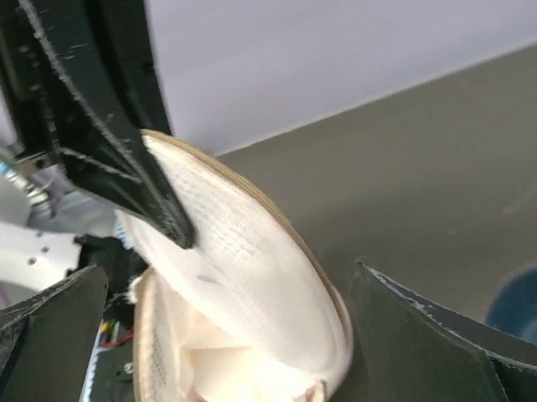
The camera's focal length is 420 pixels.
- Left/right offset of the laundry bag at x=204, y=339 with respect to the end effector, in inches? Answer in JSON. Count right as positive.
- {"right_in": -1.0}
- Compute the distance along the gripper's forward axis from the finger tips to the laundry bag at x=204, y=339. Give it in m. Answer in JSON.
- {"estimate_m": 0.069}
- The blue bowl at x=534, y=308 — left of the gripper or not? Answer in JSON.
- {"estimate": false}
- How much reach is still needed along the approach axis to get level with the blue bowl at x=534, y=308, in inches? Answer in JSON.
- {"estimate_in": 3.7}
